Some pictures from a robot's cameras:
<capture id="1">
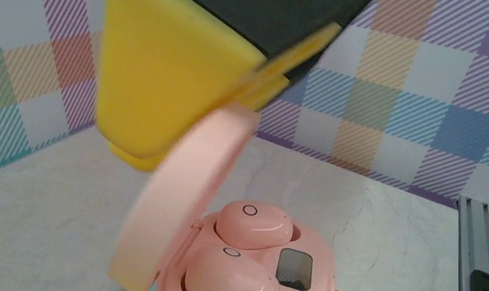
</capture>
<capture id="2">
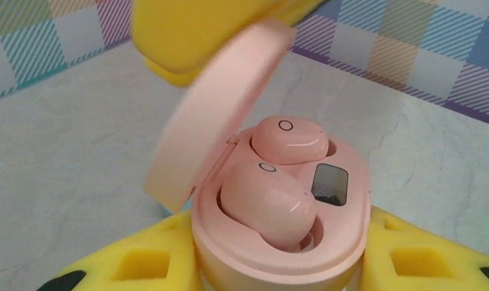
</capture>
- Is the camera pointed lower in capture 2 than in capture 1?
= yes
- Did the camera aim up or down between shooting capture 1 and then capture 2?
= down
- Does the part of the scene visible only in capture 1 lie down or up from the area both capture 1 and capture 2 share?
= up
